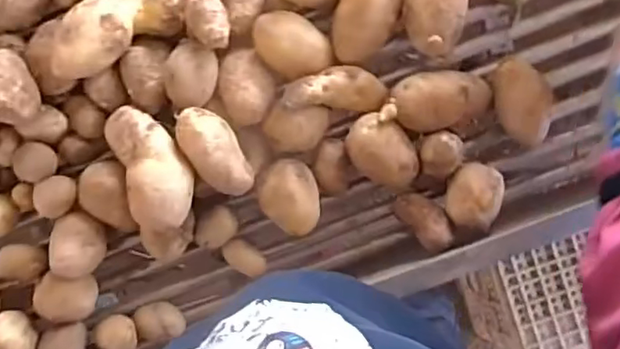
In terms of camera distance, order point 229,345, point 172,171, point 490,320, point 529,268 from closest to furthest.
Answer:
point 229,345, point 172,171, point 529,268, point 490,320

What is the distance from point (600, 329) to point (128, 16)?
51.3 centimetres

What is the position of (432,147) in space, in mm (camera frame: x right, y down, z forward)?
(125, -28, 605)

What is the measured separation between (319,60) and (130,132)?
205 mm

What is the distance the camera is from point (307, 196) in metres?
0.611

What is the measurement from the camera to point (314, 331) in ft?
1.157

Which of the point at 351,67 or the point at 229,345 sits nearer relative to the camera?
the point at 229,345

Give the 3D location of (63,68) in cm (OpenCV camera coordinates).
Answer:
(-23.9, -10.3, 57.0)

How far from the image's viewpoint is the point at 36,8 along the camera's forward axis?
634 mm

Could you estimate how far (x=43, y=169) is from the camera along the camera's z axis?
625 mm

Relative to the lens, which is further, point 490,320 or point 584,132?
point 490,320

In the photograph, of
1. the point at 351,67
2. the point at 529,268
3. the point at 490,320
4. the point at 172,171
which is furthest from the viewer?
the point at 490,320

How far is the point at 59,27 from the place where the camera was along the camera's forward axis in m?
0.573

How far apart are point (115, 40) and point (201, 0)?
0.307 feet

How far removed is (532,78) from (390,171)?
0.174 metres

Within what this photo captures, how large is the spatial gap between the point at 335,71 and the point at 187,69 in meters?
0.151

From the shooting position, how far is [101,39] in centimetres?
57.3

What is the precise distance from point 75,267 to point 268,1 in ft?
1.121

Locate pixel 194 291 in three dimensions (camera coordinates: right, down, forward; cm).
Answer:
(-12.8, 13.0, 65.0)

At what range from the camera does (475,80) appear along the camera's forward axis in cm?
62.7

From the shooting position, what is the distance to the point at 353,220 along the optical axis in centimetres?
66.7

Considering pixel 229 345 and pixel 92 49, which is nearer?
pixel 229 345

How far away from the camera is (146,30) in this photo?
2.018 feet
